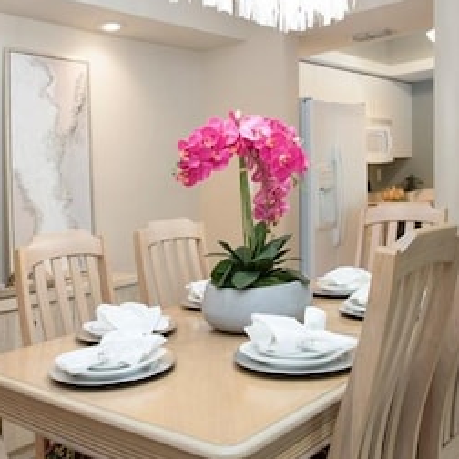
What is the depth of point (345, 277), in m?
2.309
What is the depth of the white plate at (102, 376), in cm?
137.8
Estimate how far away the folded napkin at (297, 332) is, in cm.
144.1
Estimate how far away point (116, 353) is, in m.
1.415
